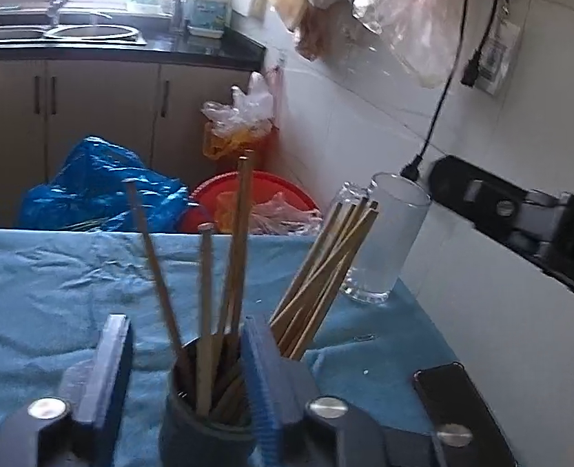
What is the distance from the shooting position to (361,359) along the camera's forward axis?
0.456 meters

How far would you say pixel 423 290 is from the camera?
0.736 m

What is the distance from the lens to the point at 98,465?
7.1 centimetres

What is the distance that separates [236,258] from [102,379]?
19.3 cm

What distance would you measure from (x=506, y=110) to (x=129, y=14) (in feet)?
5.149

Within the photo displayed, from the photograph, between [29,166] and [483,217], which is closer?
[483,217]

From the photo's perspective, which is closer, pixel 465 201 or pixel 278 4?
pixel 465 201

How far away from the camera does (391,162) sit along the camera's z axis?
2.670 ft

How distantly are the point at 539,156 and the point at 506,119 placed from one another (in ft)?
0.268

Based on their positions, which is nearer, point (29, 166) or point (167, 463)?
point (167, 463)

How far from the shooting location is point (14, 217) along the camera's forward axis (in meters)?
1.296

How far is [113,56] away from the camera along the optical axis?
115.1 cm

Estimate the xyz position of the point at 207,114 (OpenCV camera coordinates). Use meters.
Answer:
(-0.231, -0.357, 1.217)

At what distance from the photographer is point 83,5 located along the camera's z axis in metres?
1.467

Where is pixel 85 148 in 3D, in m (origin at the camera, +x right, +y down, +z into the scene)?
(-0.428, -0.184, 0.823)

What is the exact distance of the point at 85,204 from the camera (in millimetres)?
779

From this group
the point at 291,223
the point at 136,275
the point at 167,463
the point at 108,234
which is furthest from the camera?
the point at 291,223

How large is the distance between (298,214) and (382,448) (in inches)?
34.57

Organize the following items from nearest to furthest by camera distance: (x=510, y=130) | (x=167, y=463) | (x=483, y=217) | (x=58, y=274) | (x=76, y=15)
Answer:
(x=483, y=217)
(x=167, y=463)
(x=58, y=274)
(x=510, y=130)
(x=76, y=15)

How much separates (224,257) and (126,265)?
0.127 meters

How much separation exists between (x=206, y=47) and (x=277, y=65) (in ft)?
1.012

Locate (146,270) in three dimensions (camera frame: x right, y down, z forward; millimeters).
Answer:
(-163, 44, 475)

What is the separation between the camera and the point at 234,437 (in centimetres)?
24.3
